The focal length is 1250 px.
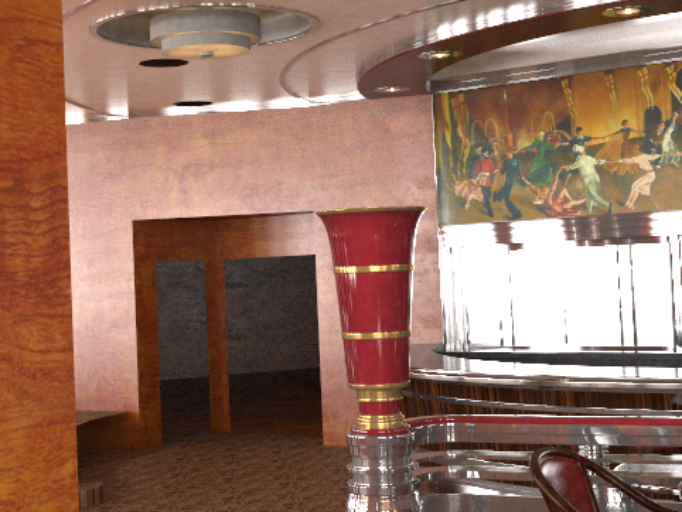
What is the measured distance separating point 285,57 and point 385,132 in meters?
2.53

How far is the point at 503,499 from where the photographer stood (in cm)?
452

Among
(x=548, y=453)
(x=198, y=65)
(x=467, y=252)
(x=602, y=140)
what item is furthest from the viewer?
(x=467, y=252)

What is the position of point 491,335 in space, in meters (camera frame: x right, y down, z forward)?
(1.50, 0.79, 12.53)

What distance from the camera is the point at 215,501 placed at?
1016 cm

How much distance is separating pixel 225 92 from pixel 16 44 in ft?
33.1

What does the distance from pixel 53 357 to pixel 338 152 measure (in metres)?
10.8

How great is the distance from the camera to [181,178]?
1341 cm

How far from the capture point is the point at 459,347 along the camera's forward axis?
12731mm

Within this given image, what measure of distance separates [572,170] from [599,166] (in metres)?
0.27

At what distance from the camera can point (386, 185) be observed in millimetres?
12706

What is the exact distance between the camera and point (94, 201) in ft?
44.9

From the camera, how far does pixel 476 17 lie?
357 inches

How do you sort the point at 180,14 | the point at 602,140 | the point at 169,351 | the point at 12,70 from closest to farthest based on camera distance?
the point at 12,70 < the point at 180,14 < the point at 602,140 < the point at 169,351

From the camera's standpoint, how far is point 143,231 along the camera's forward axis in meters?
13.6

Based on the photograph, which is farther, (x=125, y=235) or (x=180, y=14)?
(x=125, y=235)

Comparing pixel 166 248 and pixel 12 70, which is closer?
pixel 12 70

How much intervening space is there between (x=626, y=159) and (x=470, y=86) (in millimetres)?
1759

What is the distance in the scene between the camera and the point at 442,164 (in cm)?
1259

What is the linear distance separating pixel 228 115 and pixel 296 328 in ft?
37.0

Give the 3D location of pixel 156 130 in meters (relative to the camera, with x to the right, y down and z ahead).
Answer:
(-1.99, -1.35, 13.45)

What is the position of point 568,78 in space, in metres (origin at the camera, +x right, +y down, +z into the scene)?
(2.13, -1.67, 11.77)

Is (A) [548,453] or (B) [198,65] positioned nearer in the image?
(A) [548,453]
